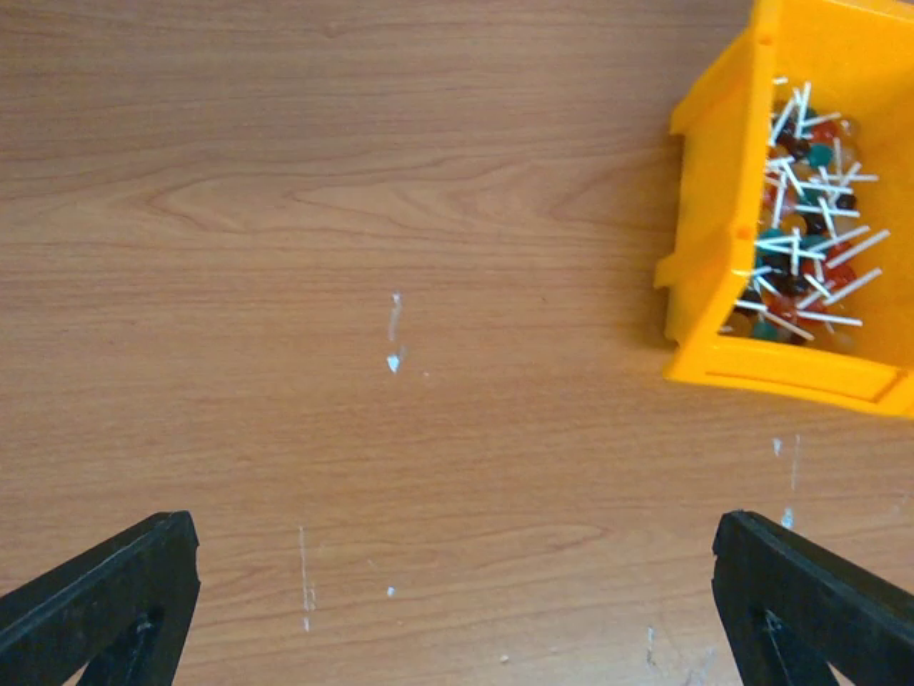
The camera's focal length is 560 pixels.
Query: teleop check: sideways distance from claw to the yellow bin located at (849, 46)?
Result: 18.8 centimetres right
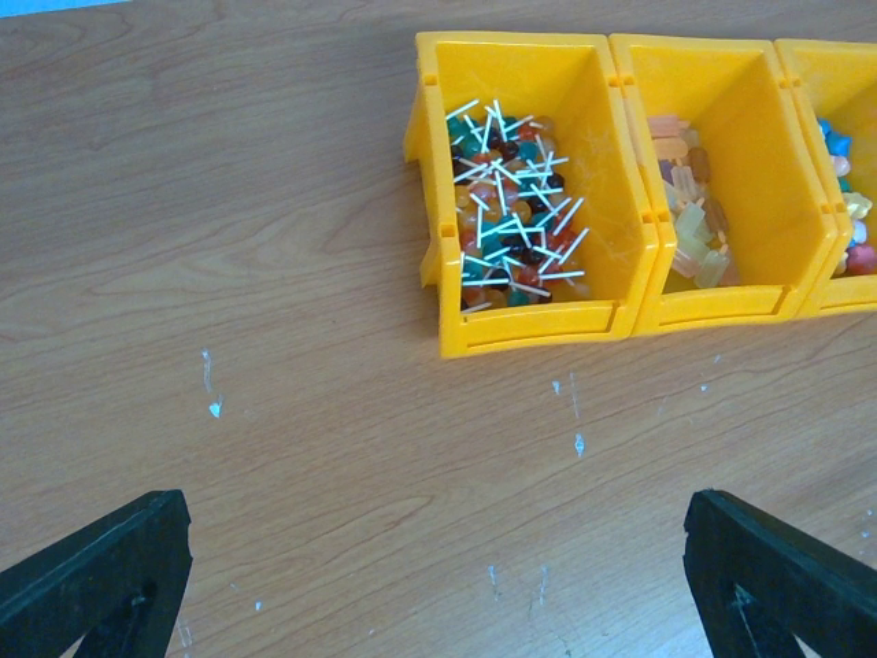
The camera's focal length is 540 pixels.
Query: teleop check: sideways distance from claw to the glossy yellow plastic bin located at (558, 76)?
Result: 7.6 centimetres right
